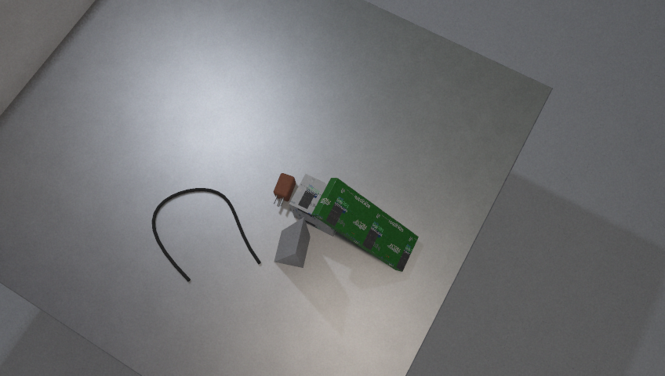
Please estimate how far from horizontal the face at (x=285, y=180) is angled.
0°.
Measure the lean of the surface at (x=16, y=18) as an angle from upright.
0°.
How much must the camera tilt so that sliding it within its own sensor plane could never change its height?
18°.
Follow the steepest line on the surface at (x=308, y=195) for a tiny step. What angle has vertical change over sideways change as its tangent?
0°.
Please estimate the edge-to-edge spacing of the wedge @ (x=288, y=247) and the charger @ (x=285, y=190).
4.2 centimetres.
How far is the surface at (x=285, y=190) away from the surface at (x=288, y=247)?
12.3 centimetres.
